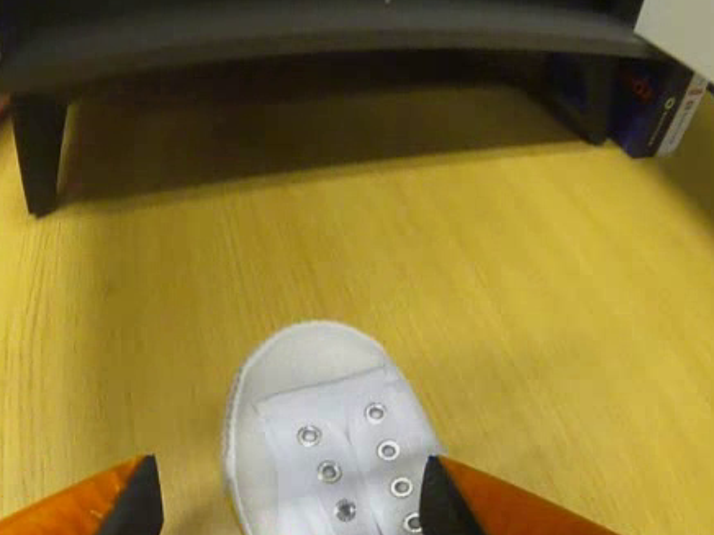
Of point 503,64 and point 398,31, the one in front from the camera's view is point 398,31.
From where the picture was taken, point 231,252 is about 0.299 metres away.
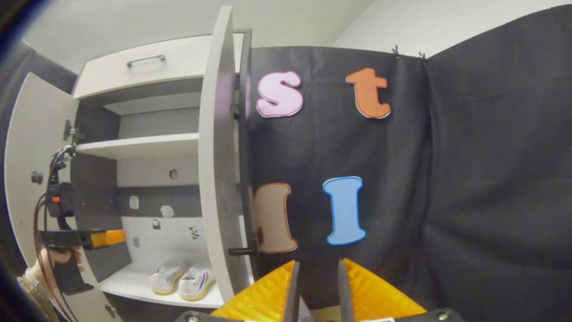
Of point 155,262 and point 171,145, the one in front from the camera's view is point 171,145.
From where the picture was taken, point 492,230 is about 0.508 metres away.
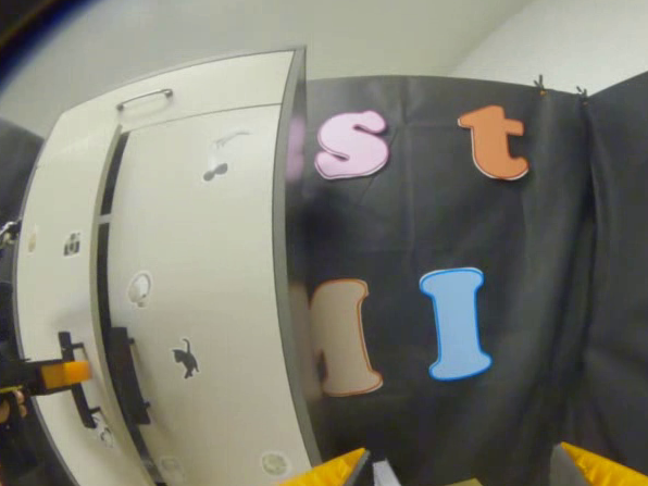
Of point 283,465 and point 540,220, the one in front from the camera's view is point 283,465.
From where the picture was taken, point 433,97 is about 0.984 metres away.
